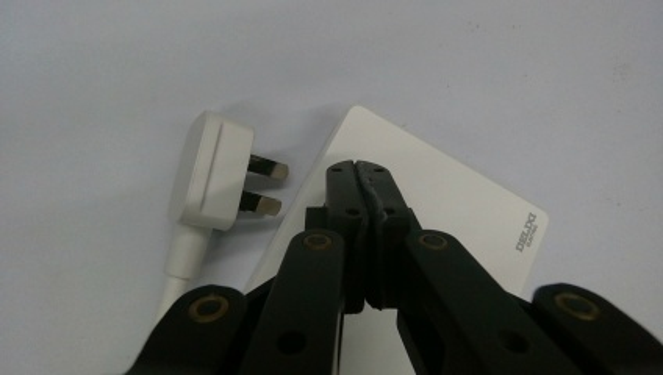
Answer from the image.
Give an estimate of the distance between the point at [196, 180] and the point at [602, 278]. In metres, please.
roughly 0.175 metres
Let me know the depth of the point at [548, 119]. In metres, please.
roughly 0.157 metres
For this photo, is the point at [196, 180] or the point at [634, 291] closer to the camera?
the point at [196, 180]
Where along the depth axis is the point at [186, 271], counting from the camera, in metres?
roughly 0.107 metres
